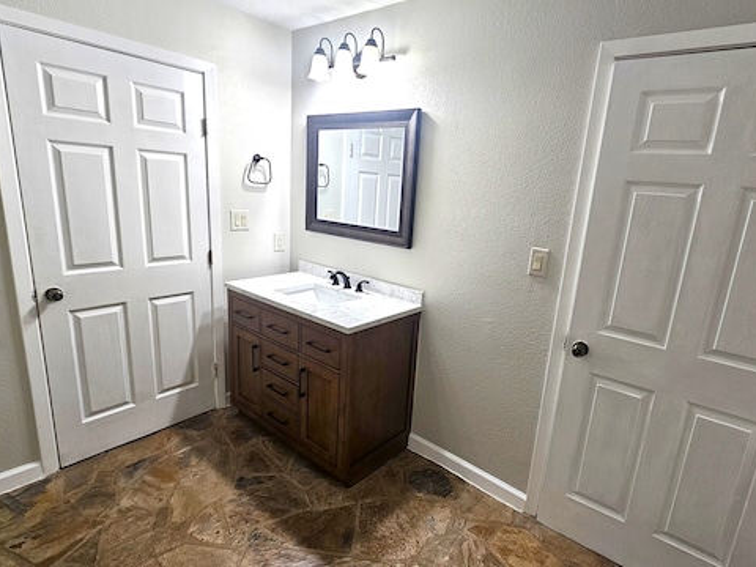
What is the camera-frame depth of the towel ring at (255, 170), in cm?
249.4
